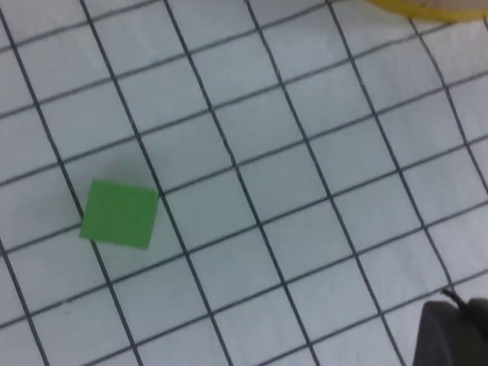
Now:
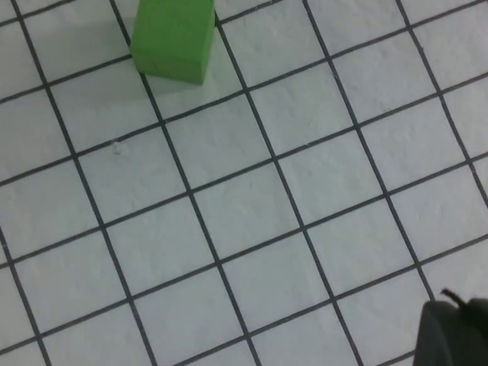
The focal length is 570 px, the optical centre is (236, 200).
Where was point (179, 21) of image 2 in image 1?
[124, 213]
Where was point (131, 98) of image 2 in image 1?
[82, 263]
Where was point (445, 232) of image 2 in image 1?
out of view
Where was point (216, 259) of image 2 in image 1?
out of view
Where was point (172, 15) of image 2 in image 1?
[117, 207]
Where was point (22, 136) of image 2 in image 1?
out of view
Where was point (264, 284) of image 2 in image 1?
out of view
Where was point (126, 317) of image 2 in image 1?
out of view
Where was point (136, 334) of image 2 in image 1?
out of view
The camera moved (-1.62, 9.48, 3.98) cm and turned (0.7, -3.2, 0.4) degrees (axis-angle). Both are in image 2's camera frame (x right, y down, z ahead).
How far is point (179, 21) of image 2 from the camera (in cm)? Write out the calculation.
In image 1: (124, 213)
Lens distortion: small
Without the rotation = (124, 213) rotated by (-0.7, 3.2, -0.4) degrees = (157, 220)
Parallax in y = 220 - 21 = 199 px
Pixels from centre = 220 - 200 = 20 px
Depth = (focal length * move down - pixels from centre * move ahead) / parallax = (570 * 9.48 - 20 * 3.98) / 199 = (5403.6 - 79.6) / 199 = 5324 / 199 = 26.8 cm
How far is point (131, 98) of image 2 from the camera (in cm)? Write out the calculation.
In image 1: (82, 263)
Lens distortion: small
Without the rotation = (82, 263) rotated by (-0.7, 3.2, -0.4) degrees = (116, 270)
Parallax in y = 270 - 98 = 172 px
Pixels from centre = 270 - 200 = 70 px
Depth = (focal length * move down - pixels from centre * move ahead) / parallax = (570 * 9.48 - 70 * 3.98) / 172 = (5403.6 - 278.6) / 172 = 5125 / 172 = 29.8 cm
